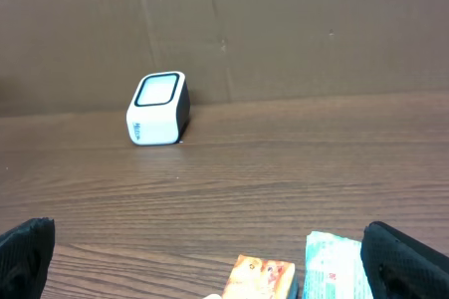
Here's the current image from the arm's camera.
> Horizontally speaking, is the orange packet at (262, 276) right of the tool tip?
Yes.
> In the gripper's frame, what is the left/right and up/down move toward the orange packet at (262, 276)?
Right 4.2 cm, then down 15.3 cm.
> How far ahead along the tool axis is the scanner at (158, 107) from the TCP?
Roughly 42.1 cm.
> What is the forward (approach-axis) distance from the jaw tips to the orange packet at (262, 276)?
Roughly 11.2 cm.
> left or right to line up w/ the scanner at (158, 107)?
Left.
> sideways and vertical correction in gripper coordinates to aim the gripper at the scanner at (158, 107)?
Left 8.6 cm, then down 13.4 cm.
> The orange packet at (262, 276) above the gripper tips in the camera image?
No.
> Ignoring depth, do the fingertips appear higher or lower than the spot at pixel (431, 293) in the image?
Higher.
